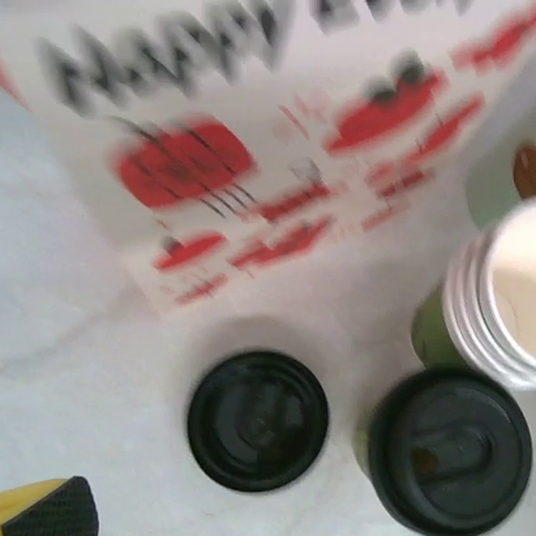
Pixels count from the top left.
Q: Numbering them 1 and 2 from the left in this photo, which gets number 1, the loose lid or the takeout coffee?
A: The loose lid.
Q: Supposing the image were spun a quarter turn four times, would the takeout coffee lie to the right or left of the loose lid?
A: Right.
